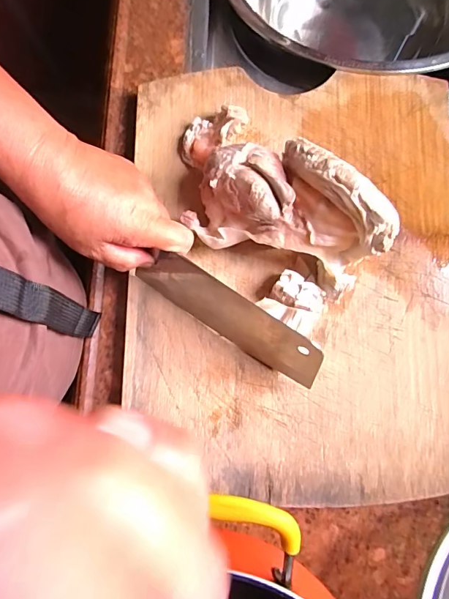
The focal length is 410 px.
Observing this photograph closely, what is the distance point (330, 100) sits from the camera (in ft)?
1.270

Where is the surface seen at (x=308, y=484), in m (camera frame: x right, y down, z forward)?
(0.068, 0.148, 0.339)

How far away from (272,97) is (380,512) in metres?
0.385

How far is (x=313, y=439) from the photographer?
1.134ft

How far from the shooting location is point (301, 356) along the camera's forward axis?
0.314 meters

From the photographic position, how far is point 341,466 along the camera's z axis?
340 mm

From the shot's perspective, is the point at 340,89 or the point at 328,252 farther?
the point at 340,89

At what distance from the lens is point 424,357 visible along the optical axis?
1.156 ft

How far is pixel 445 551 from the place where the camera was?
298 millimetres

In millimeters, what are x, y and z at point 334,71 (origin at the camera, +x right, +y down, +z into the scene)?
(106, -219, 386)

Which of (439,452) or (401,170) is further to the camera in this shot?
(401,170)

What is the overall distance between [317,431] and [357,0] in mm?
536

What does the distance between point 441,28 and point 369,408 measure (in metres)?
0.469

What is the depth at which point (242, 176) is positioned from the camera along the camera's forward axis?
1.015 feet

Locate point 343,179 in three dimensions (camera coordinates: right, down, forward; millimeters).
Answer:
(83, -84, 285)

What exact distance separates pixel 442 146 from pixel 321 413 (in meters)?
0.265

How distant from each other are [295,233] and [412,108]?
0.185m

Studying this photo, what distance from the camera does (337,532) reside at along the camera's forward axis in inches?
14.17

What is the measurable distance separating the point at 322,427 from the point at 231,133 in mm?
264

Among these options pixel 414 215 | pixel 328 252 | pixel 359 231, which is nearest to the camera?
pixel 359 231

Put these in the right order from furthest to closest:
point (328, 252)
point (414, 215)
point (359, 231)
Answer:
point (414, 215) > point (328, 252) > point (359, 231)

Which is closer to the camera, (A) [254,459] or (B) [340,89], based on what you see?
(A) [254,459]

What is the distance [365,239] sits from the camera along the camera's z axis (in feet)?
0.992
